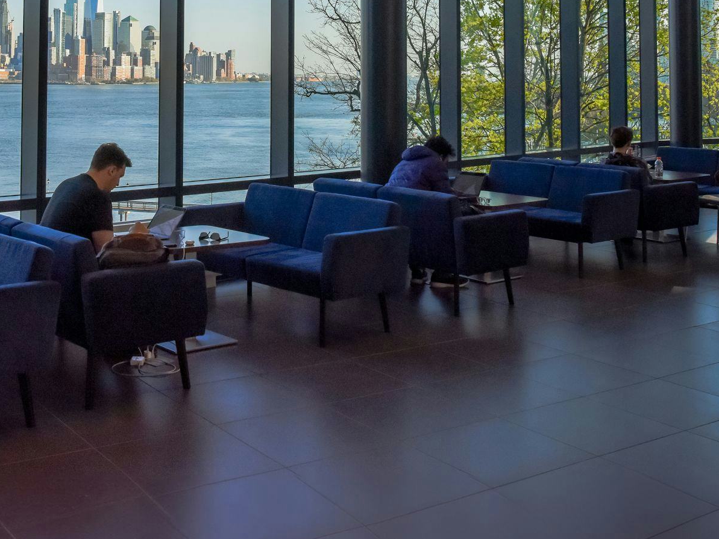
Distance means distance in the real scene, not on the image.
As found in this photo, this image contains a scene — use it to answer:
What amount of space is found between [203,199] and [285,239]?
3.81 feet

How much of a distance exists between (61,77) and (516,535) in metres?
5.28

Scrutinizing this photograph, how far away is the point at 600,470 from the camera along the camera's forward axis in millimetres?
4108

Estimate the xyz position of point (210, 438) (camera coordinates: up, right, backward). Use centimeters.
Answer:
(-75, -67, -440)

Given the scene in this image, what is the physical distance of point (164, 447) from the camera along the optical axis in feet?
14.0

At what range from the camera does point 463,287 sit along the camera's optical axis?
812 cm

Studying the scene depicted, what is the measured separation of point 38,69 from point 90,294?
2.72 meters

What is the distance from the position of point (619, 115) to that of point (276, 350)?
319 inches

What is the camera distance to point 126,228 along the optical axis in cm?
690

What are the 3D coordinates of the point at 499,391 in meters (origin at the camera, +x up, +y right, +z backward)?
(-0.63, 0.71, -5.22)

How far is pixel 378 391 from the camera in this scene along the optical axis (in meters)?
5.18

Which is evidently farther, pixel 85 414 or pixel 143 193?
pixel 143 193

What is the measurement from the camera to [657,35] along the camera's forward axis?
13298mm

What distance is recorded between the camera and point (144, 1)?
25.5 feet

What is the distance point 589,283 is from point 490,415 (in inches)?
148

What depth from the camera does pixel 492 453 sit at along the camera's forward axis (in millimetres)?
4286

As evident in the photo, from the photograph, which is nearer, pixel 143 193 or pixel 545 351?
pixel 545 351

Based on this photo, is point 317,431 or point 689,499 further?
point 317,431

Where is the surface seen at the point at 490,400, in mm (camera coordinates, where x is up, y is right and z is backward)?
(-653, 645, -5064)

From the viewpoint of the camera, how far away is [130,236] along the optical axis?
504 cm

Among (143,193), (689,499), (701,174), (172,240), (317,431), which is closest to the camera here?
(689,499)

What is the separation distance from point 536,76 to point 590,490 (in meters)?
8.49

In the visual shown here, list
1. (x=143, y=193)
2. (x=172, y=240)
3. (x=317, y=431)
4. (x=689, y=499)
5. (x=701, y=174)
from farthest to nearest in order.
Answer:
(x=701, y=174), (x=143, y=193), (x=172, y=240), (x=317, y=431), (x=689, y=499)
